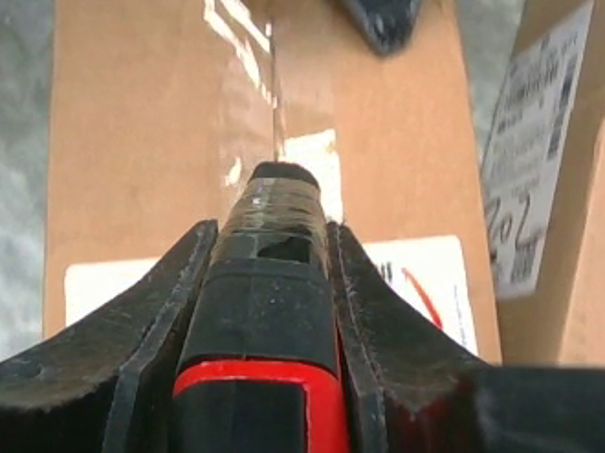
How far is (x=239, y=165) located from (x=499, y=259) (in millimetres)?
126

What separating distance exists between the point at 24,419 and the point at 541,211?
26.0 cm

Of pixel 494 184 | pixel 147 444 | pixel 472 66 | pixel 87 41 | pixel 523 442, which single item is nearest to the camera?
pixel 523 442

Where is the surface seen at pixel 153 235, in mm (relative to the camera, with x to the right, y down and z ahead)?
(-47, 3, 230)

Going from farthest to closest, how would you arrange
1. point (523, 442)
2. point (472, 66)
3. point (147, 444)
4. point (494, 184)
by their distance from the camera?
point (472, 66) → point (494, 184) → point (147, 444) → point (523, 442)

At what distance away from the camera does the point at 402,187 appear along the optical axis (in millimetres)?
252

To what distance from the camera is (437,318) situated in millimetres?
245

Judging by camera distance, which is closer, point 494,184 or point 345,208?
point 345,208

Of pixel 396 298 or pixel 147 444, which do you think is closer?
pixel 147 444

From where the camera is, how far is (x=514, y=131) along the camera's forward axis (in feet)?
1.095

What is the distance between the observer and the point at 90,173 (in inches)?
9.05

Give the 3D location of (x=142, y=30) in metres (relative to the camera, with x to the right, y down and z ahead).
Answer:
(-0.055, -0.067, 0.239)

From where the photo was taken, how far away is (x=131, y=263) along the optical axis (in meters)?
0.227

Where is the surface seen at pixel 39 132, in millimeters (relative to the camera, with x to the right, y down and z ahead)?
(-118, -42, 319)

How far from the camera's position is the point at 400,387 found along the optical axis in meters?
0.073

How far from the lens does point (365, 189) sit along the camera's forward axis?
24.9cm

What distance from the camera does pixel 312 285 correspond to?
4.16 inches

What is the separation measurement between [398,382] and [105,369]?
1.23 inches

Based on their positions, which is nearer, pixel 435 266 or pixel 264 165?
pixel 264 165

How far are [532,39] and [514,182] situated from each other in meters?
0.082

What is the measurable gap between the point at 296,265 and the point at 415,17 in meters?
0.166

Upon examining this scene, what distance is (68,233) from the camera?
0.739 feet

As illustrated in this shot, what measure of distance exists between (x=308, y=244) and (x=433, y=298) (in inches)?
5.25
